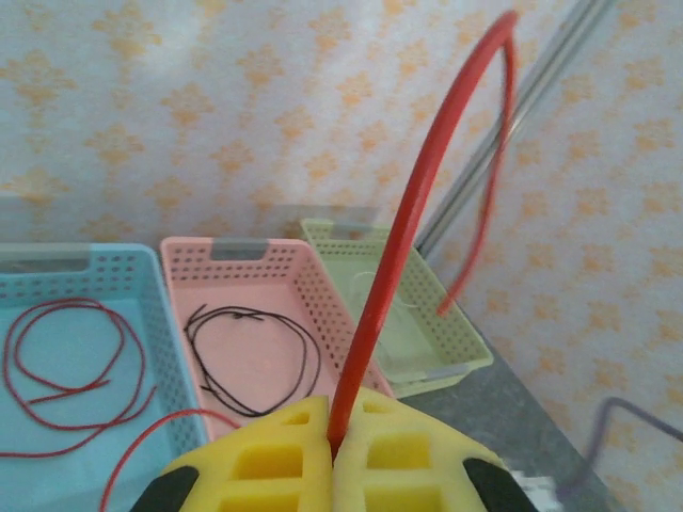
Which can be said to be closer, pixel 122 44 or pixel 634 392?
pixel 122 44

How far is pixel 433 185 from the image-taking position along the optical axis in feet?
2.695

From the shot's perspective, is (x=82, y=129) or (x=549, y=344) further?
(x=549, y=344)

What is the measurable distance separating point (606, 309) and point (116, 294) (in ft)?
2.355

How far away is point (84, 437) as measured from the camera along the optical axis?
15.18 inches

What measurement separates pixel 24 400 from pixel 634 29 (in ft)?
2.963

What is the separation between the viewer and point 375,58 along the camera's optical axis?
21.67 inches

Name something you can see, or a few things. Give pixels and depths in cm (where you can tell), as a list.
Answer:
- red coil (70, 303): 47.4 cm
- red cable (395, 245)

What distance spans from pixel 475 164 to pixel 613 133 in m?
0.229

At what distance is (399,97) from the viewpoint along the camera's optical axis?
619 mm

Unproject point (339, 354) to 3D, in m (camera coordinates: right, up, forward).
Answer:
(0.005, -0.127, 0.545)

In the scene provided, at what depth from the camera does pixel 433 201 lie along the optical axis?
0.860m

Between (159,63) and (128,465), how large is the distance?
0.397 meters

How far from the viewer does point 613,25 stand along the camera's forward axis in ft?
2.098

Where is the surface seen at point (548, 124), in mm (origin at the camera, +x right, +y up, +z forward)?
(369, 231, 726)

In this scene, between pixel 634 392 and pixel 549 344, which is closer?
pixel 634 392

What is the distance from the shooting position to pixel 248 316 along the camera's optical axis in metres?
0.572

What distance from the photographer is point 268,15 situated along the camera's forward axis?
45.0 cm
